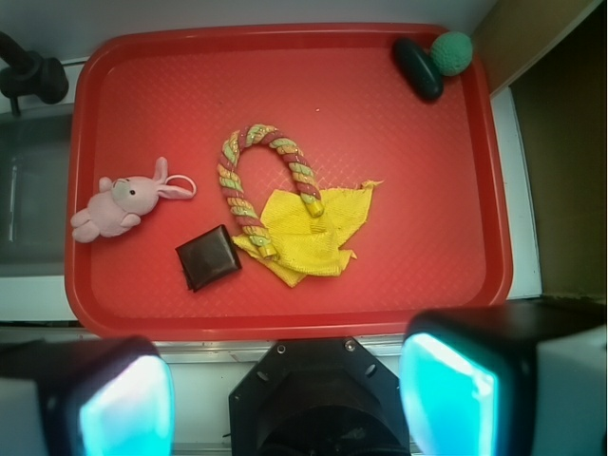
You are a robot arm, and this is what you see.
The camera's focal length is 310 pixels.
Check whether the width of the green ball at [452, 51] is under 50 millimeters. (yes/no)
Yes
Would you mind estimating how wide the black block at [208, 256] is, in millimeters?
50 millimeters
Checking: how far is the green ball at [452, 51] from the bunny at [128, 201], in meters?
0.33 meters
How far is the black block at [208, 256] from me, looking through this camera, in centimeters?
27 centimeters
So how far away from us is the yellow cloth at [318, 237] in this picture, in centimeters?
27 centimeters
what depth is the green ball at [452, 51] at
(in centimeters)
28 centimeters
